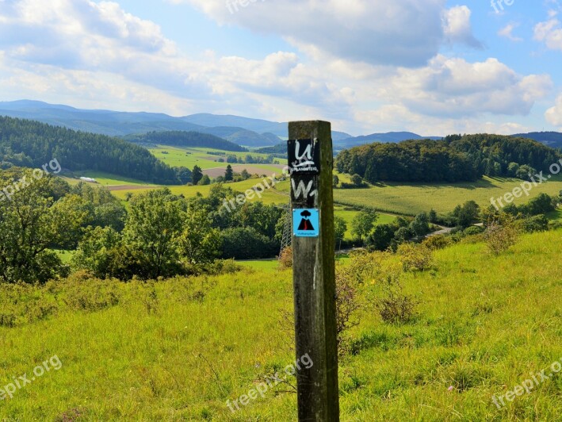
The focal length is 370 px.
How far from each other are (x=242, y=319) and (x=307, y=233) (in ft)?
31.9

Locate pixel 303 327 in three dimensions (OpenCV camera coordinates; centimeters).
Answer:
(18, 93, 295)

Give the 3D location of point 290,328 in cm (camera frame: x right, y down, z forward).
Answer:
(22, 267, 840)

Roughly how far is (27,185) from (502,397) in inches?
1136

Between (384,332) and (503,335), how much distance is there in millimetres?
2447

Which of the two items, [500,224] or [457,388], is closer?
[457,388]

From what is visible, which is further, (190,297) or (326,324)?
(190,297)

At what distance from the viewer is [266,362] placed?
24.7 ft

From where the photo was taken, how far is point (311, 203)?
284 centimetres

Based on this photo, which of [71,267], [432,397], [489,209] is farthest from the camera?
[71,267]

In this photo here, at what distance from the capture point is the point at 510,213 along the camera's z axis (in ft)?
58.2

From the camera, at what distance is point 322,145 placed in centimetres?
285

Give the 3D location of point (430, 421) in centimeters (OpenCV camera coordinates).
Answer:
(161, 227, 395)

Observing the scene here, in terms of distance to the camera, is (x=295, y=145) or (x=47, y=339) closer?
(x=295, y=145)

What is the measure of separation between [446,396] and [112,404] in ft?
18.3

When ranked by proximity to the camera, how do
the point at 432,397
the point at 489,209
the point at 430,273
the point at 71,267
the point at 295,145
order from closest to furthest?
the point at 295,145, the point at 432,397, the point at 430,273, the point at 489,209, the point at 71,267

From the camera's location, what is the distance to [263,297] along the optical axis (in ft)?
49.9

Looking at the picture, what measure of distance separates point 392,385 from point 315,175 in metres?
3.80

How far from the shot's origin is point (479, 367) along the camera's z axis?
16.3 ft

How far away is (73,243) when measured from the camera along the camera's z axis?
89.9 ft

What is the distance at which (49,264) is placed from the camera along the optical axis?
25.9 m

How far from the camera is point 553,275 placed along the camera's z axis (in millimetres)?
10388

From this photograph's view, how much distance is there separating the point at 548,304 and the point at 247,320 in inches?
313
